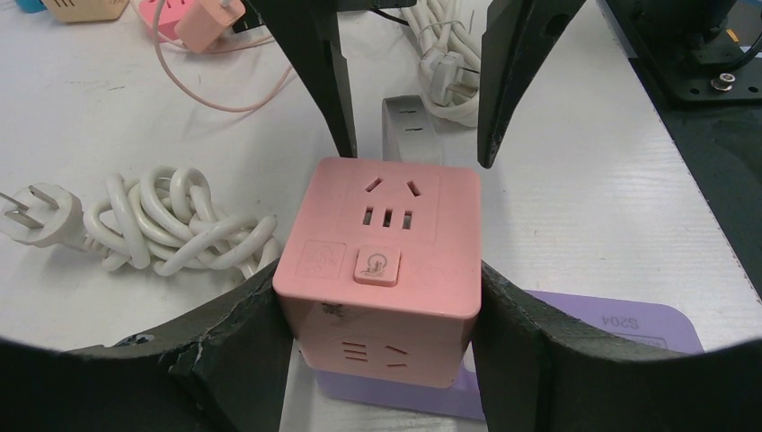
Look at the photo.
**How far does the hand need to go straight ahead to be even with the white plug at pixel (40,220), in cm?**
4.3 cm

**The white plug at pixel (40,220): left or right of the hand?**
left

